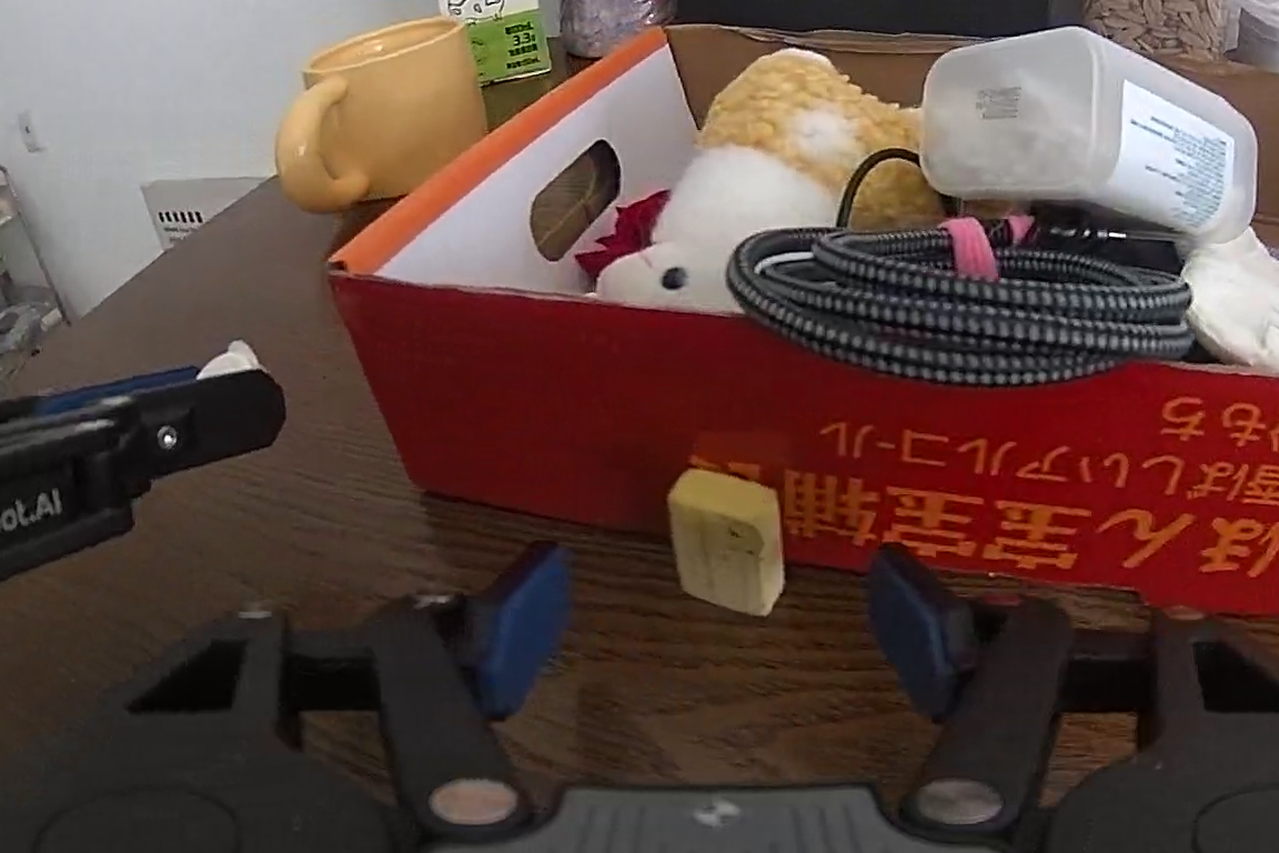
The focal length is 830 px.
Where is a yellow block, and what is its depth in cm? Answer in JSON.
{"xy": [727, 541], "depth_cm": 16.8}
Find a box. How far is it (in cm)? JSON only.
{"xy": [942, 452], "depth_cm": 15.2}
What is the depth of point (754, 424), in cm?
16.2
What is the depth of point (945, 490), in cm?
15.8
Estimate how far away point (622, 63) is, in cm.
31.3
